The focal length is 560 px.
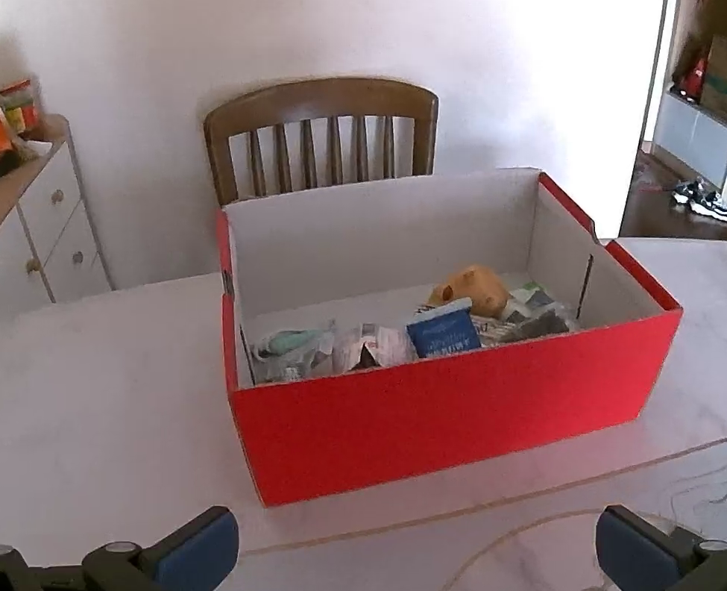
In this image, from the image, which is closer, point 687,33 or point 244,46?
point 244,46

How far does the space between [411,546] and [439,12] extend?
1019 millimetres

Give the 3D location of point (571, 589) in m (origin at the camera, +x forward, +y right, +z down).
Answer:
(0.276, 0.120, 0.169)

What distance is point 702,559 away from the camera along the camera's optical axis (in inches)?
3.01

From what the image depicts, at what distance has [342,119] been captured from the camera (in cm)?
111.9

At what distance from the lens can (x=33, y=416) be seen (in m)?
0.409

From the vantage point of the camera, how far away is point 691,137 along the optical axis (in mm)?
2495

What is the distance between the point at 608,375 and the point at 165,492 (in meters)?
0.306

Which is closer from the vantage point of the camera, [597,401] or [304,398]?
[304,398]

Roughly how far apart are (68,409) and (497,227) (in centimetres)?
40.9

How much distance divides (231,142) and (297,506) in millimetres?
883

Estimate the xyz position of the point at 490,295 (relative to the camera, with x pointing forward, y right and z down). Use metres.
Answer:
(0.391, 0.090, -0.001)

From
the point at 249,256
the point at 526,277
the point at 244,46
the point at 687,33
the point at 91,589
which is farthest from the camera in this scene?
the point at 687,33

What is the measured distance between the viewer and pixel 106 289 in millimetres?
1168

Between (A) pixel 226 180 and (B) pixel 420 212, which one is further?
(A) pixel 226 180

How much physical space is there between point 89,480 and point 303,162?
895mm

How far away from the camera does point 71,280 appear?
0.963 m

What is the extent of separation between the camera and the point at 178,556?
0.096 metres

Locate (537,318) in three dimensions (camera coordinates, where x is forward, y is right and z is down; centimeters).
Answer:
(38.3, 12.3, 1.5)

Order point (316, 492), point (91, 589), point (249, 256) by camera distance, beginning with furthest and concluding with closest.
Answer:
point (249, 256) → point (316, 492) → point (91, 589)

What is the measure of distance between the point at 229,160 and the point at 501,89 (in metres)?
0.589

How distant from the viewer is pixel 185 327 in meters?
0.490

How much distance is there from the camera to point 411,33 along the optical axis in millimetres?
1039
